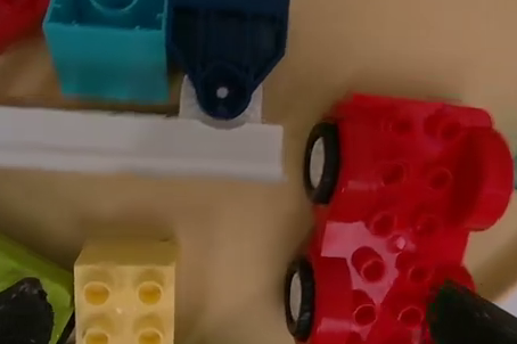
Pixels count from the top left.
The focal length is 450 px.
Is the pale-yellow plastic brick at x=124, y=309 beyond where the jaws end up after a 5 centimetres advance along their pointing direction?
no
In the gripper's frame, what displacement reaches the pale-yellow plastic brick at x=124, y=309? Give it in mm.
left by 37 millimetres, down by 39 millimetres and forward by 36 millimetres
